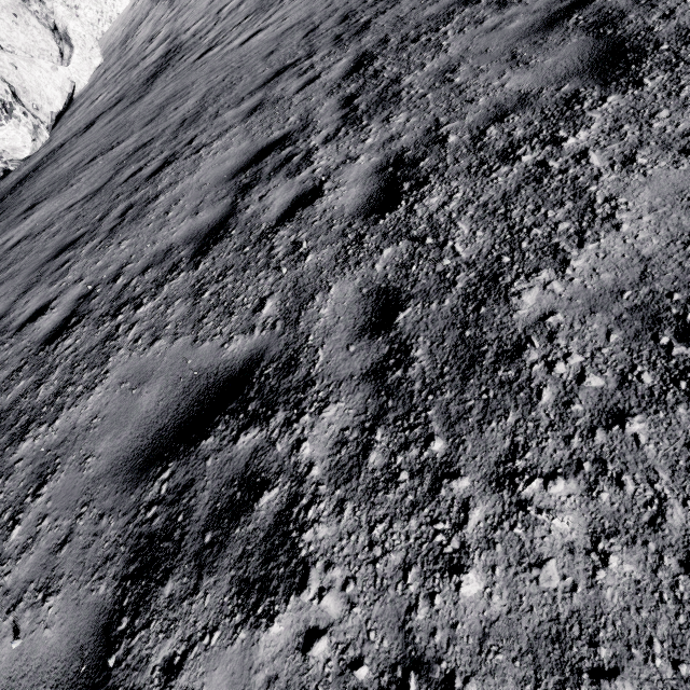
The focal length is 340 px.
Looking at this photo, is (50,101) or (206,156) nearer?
(206,156)

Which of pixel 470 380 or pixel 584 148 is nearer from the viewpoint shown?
pixel 470 380

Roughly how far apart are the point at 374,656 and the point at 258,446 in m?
1.13

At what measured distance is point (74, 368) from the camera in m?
3.46

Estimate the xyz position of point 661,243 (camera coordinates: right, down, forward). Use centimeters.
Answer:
(164, -53, 179)

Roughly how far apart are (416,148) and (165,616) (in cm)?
399

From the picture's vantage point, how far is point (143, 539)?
6.52ft

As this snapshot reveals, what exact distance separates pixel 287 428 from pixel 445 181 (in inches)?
92.0

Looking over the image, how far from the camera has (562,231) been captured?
209 cm

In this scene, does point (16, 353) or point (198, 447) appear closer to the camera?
point (198, 447)

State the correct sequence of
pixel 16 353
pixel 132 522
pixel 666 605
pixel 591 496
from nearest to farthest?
pixel 666 605 < pixel 591 496 < pixel 132 522 < pixel 16 353

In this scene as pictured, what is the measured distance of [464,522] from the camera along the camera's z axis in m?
1.43

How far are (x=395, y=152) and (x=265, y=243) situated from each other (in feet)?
5.25

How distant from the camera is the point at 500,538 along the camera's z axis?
135 cm

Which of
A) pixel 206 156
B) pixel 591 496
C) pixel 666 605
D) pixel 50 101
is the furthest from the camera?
pixel 50 101

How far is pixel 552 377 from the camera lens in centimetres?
162

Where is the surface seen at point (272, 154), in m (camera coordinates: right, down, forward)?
(-1.01, -2.65, 4.81)

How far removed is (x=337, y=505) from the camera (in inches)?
65.7

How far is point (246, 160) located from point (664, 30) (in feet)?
15.4

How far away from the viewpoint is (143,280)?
4027 millimetres

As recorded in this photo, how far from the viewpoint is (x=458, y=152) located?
3037 millimetres

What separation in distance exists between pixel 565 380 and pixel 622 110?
2.31m

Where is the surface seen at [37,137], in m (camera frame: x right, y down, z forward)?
(-16.92, -11.41, 18.97)
